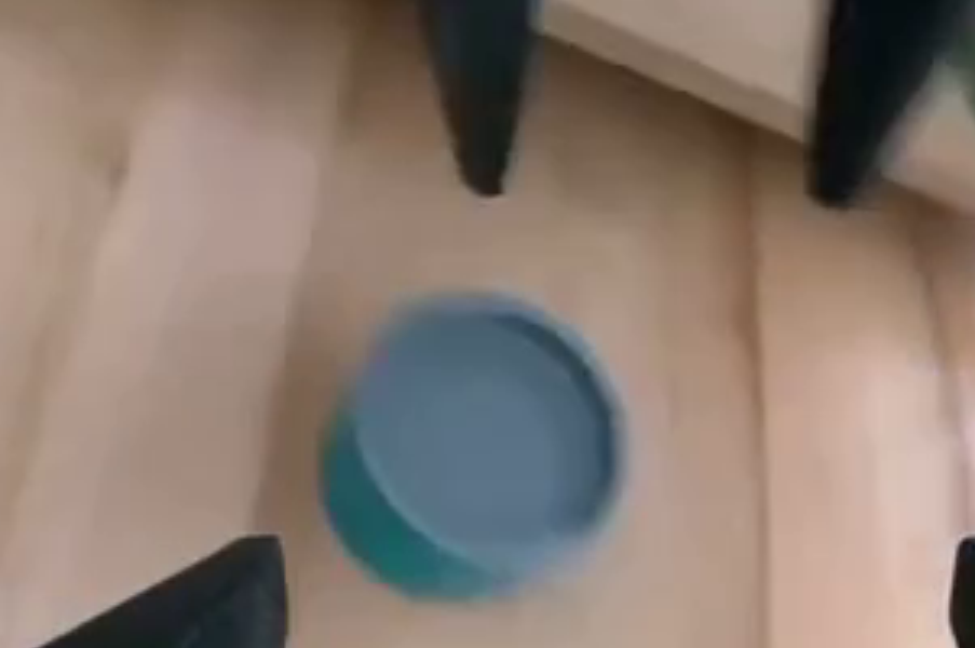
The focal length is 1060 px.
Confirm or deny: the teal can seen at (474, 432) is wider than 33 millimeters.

Yep.

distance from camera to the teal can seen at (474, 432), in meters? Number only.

0.229

